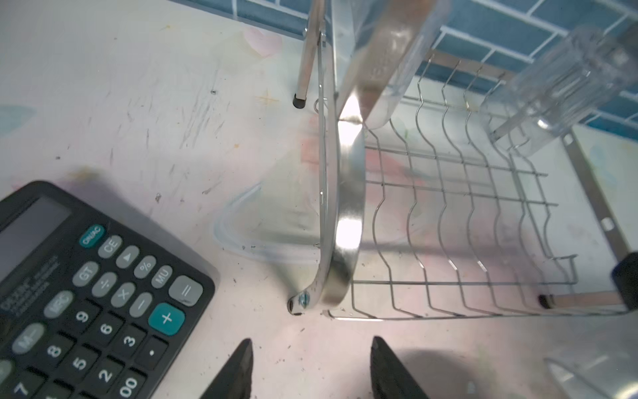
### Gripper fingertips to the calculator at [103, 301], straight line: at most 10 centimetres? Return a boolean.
false

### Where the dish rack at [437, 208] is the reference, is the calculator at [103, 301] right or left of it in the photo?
left

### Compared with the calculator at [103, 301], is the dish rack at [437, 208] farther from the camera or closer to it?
farther

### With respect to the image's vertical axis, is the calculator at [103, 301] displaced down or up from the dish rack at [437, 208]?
down

